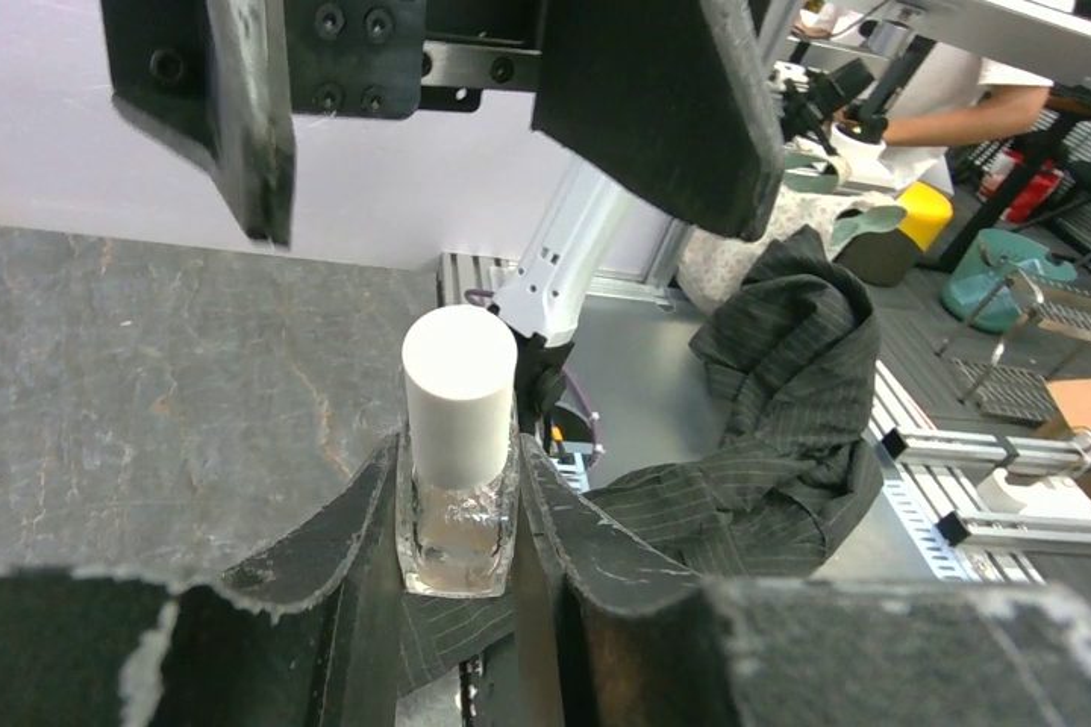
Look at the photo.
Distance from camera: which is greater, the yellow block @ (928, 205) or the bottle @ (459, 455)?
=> The yellow block
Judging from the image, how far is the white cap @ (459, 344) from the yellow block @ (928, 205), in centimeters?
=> 321.3 centimeters
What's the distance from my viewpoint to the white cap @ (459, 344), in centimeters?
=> 8.7 centimeters
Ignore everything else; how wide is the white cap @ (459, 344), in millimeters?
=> 14 millimeters
